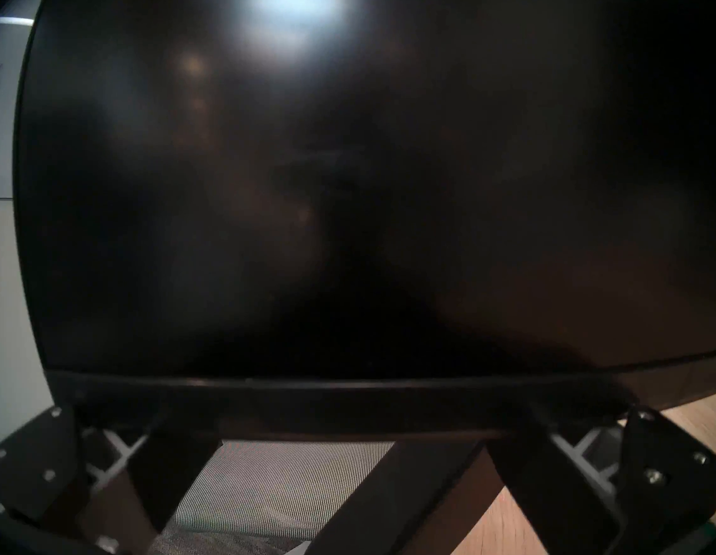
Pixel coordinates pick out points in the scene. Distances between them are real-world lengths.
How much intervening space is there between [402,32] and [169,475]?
0.327 ft

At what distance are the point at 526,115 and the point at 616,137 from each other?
0.053 ft

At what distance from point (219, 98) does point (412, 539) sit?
16.4 cm

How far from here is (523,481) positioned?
2.77 inches

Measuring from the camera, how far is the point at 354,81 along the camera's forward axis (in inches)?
1.49

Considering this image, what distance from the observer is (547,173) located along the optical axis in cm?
4.2

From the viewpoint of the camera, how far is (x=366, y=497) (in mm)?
144

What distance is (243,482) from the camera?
1.957 ft

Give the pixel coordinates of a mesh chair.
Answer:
(283, 482)

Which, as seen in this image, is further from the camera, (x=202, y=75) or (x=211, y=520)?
(x=211, y=520)

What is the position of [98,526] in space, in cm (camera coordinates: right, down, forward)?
(-4.9, 4.6, 4.1)

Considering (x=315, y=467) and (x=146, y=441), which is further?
(x=315, y=467)

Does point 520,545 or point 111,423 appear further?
point 520,545

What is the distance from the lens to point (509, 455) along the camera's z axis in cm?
7.7

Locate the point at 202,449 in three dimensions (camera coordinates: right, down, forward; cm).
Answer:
(-4.4, 4.8, 7.8)

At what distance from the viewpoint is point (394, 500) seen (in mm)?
134

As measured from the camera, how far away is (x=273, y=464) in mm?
647

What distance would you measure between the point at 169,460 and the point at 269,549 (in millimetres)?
1279
